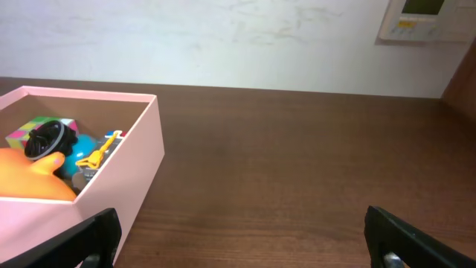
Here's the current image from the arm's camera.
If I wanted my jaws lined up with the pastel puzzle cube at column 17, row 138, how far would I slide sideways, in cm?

I'd say 27.7cm to the left.

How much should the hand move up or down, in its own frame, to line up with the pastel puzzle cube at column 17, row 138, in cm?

You'd move 6.1cm down.

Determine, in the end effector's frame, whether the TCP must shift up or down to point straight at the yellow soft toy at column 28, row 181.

The gripper should go down.

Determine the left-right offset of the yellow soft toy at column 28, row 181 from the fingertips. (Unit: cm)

Probably 20.6cm to the left.

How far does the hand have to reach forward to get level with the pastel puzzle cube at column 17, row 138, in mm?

Roughly 197mm ahead of the tips.

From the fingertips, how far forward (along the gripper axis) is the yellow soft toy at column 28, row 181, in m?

Around 0.122m forward.

